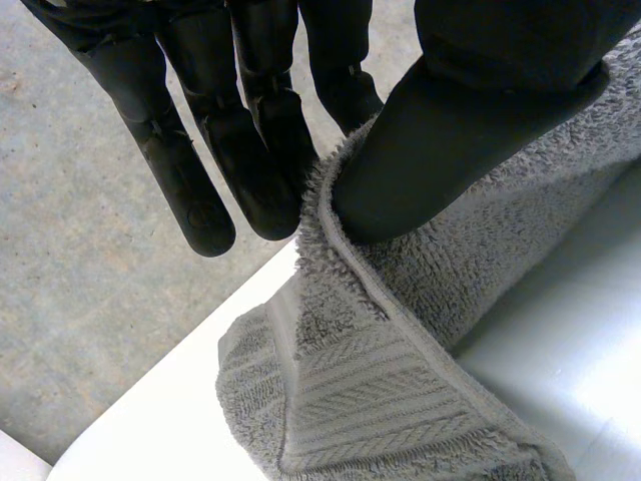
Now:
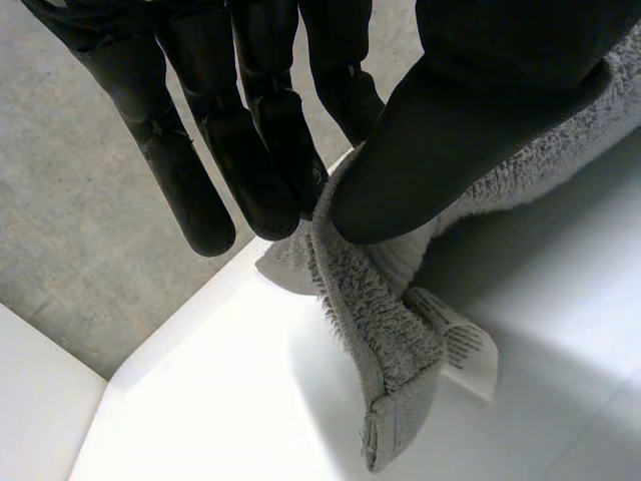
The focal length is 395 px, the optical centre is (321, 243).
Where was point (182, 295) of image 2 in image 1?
[140, 368]
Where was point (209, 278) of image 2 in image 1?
[169, 350]
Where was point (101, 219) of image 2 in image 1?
[57, 293]
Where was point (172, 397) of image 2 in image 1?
out of view
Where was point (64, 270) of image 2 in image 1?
[13, 346]
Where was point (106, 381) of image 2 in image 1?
[51, 466]
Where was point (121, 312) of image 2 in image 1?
[73, 388]
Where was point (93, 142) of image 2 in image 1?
[54, 216]
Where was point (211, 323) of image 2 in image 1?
[164, 407]
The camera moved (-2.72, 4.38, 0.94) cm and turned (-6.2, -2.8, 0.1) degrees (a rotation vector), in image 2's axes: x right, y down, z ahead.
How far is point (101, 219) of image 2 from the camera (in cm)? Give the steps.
Same point in image 1: (57, 293)
Lens distortion: small
Without the rotation = (57, 293) rotated by (6.2, 2.8, -0.1) degrees = (86, 250)
Disparity in y = 250 - 219 = 31 px
Pixels from centre = 250 - 243 = 7 px
Depth = (focal length · move down - pixels from centre · move ahead) / disparity = (395 · 4.38 - 7 · 0.94) / 31 = (1730.1 - 6.58) / 31 = 1723.52 / 31 = 55.6 cm
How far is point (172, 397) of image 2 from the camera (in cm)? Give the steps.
Same point in image 1: out of view, so can't triangulate
Depth ≈ 37.7 cm
